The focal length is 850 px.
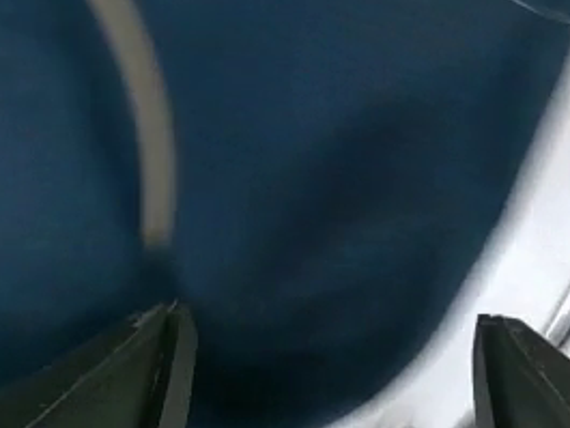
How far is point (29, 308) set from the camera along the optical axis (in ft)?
0.983

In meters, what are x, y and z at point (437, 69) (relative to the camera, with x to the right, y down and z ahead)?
(0.062, -0.058, 0.337)

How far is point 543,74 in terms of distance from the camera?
35.6 cm

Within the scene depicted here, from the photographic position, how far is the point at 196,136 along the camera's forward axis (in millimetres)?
306

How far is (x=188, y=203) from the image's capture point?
1.013ft

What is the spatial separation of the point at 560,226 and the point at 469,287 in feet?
0.177

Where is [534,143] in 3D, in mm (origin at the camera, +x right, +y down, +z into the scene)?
(109, -31, 363)

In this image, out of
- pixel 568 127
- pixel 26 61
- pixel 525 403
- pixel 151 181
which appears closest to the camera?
pixel 525 403

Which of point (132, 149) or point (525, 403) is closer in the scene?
point (525, 403)

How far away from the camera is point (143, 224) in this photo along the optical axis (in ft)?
1.004

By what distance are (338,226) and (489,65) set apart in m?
0.094

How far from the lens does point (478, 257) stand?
363 mm

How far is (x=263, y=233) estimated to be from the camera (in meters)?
0.318

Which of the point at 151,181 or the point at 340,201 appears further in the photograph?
the point at 340,201

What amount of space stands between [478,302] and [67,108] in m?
0.194

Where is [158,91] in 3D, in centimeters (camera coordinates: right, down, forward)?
(-4.3, -4.2, 29.9)

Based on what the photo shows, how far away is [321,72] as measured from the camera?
1.045ft

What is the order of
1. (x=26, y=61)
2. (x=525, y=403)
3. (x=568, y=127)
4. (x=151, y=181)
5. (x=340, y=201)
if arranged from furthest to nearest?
(x=568, y=127)
(x=340, y=201)
(x=151, y=181)
(x=26, y=61)
(x=525, y=403)

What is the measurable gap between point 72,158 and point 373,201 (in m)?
0.114

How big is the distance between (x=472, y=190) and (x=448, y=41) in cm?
6.3

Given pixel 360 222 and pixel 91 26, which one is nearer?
pixel 91 26

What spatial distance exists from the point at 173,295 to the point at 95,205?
0.142 feet

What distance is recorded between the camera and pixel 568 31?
0.357m
